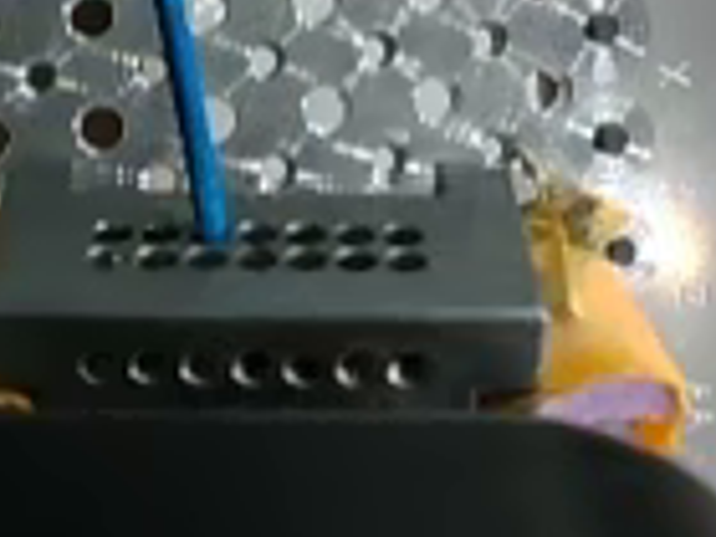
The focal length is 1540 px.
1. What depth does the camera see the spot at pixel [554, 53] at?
around 0.288 metres
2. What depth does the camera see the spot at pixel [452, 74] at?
around 0.286 metres
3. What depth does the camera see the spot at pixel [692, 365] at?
around 0.297 metres
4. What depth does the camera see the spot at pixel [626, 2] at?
around 0.289 metres
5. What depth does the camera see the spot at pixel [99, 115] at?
around 0.279 metres
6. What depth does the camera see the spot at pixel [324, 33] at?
around 0.281 metres
